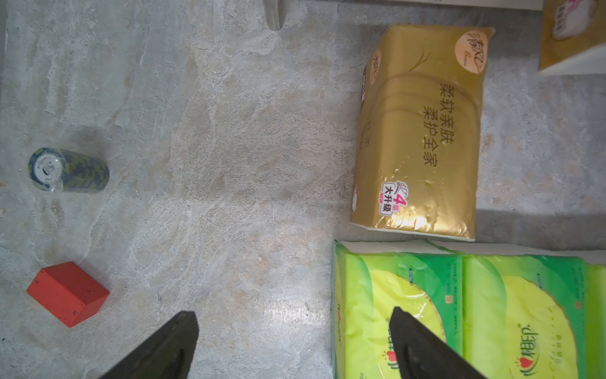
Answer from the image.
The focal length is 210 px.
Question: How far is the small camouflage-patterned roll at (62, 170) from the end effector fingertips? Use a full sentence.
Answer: The small camouflage-patterned roll at (62, 170) is located 246 mm from the end effector's fingertips.

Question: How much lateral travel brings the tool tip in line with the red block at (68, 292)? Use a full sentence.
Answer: Seen from the wrist camera, the red block at (68, 292) is offset from the fingertips by 224 mm left.

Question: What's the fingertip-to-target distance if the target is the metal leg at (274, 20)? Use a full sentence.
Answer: Right now, the metal leg at (274, 20) is 260 mm from the gripper tips.

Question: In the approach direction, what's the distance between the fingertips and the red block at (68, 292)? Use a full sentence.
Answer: The forward offset of the red block at (68, 292) from the gripper's fingertips along the tool axis is 84 mm.

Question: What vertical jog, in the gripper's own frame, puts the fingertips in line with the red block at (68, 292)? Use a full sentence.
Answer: The up/down move of the end effector in its own frame that lines it up with the red block at (68, 292) is 85 mm down.

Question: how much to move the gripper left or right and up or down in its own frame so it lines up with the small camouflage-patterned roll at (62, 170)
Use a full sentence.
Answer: In the tool frame, pointing the fingers straight at the small camouflage-patterned roll at (62, 170) calls for a shift of 214 mm left and 21 mm up.

